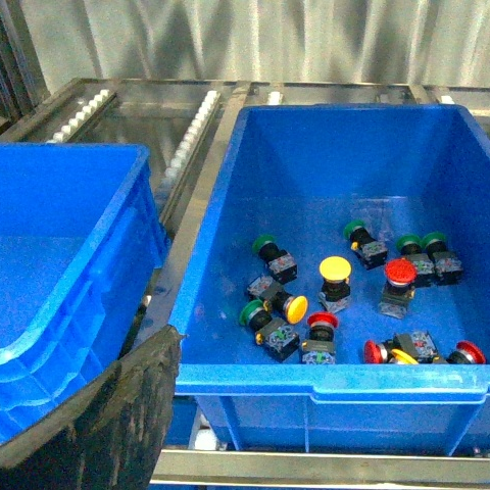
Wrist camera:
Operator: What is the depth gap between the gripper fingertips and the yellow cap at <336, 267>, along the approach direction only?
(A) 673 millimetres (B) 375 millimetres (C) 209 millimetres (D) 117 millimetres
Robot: B
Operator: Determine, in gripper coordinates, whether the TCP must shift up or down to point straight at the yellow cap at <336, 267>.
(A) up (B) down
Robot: B
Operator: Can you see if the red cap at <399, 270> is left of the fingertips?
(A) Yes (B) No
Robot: B
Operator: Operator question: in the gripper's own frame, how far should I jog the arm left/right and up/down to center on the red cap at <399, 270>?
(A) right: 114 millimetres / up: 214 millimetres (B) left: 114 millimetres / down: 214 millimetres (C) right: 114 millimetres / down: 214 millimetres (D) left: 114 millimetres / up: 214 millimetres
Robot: C
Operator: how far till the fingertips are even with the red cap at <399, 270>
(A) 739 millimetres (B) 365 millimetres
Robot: B
